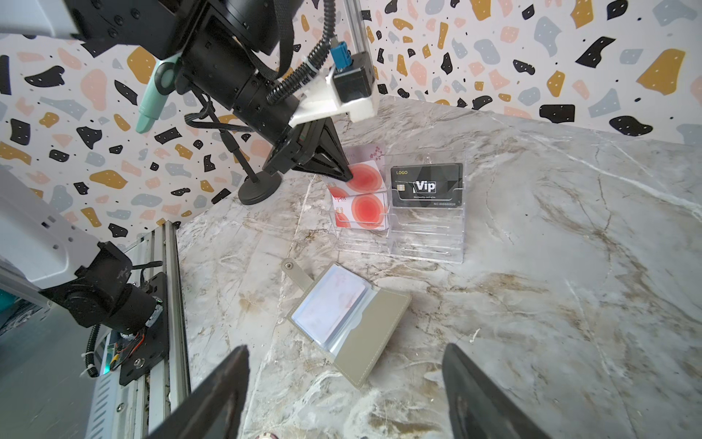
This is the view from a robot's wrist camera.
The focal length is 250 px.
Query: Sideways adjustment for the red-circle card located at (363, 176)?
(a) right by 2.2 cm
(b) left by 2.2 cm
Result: (a)
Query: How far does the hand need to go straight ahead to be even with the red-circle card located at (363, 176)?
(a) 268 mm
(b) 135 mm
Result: (a)
